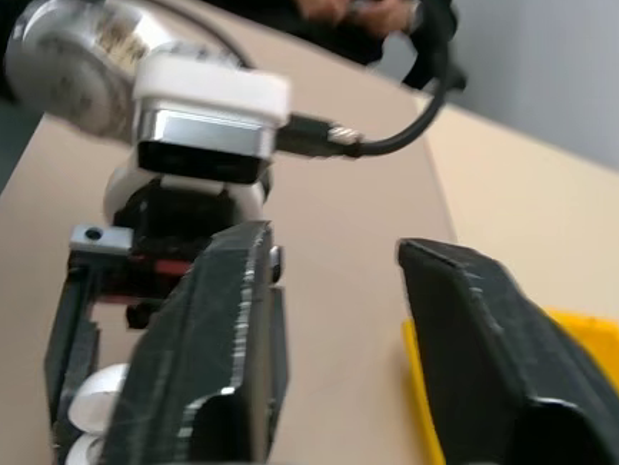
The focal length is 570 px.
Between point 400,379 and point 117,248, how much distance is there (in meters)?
0.258

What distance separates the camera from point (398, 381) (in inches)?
15.33

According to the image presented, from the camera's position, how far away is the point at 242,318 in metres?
0.065

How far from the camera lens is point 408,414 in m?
0.375

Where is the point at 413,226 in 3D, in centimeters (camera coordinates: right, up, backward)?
(9.8, 0.6, -53.6)

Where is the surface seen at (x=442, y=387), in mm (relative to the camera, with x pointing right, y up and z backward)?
(18, -21, -78)

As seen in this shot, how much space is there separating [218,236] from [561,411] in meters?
0.052

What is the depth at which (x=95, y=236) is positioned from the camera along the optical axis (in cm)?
19.2

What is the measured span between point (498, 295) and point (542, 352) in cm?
1.0

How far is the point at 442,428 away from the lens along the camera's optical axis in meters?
0.078

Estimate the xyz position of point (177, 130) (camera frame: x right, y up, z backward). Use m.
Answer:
(-0.042, 0.032, -0.179)

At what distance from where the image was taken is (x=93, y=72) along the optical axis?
0.249 meters

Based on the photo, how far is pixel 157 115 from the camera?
0.179m

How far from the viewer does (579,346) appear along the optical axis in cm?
6.7

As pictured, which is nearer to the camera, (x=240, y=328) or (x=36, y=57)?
(x=240, y=328)

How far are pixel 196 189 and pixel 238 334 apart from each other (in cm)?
14.5

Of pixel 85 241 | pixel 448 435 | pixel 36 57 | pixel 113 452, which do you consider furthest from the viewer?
pixel 36 57

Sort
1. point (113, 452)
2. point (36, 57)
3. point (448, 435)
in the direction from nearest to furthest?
point (113, 452) < point (448, 435) < point (36, 57)

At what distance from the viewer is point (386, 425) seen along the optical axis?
0.362 metres

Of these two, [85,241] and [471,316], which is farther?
[85,241]

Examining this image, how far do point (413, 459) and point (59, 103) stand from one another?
28.6 cm

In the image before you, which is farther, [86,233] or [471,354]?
[86,233]

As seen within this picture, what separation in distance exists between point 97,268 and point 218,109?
6.6 centimetres
